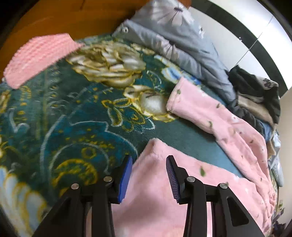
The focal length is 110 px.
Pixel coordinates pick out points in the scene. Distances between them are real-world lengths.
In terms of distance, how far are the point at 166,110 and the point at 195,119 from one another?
61 millimetres

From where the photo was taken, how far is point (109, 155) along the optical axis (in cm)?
13.1

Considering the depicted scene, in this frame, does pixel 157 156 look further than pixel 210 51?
No

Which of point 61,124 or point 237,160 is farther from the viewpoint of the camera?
point 237,160

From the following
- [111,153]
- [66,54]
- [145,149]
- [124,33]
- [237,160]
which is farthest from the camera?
[124,33]

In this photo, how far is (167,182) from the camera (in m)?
0.13

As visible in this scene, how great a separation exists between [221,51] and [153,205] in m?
1.80

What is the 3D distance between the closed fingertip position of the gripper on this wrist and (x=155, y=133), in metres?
0.06

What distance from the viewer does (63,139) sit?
11.0cm

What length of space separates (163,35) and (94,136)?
0.42 meters

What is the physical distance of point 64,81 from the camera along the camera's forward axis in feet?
0.48

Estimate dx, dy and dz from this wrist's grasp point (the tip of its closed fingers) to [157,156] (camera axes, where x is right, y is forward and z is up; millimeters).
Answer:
(12, 10, -2)

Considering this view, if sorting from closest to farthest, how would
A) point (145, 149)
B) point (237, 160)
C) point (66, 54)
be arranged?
point (145, 149)
point (66, 54)
point (237, 160)

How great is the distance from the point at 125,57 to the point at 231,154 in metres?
0.38

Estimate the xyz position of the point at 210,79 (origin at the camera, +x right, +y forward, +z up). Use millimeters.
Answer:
(240, 351, 189)

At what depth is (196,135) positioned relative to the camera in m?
0.21

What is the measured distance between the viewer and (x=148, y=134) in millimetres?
172

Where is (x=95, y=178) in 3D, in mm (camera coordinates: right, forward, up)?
(-60, 109, -57)

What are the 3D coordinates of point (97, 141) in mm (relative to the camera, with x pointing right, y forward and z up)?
(-64, 133, -16)

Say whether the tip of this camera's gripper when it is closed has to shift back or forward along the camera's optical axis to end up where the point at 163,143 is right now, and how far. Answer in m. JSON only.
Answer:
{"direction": "forward", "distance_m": 0.021}

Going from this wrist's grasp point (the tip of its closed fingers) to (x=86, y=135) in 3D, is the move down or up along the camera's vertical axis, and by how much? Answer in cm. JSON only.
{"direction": "up", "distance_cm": 2.6}

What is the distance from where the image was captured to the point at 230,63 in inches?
42.44

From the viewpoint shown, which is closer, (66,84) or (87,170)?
(87,170)

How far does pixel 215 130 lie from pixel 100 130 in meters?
0.21

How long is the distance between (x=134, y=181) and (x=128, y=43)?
16.48 inches

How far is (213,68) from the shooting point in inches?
13.01

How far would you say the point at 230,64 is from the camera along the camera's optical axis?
110.3 cm
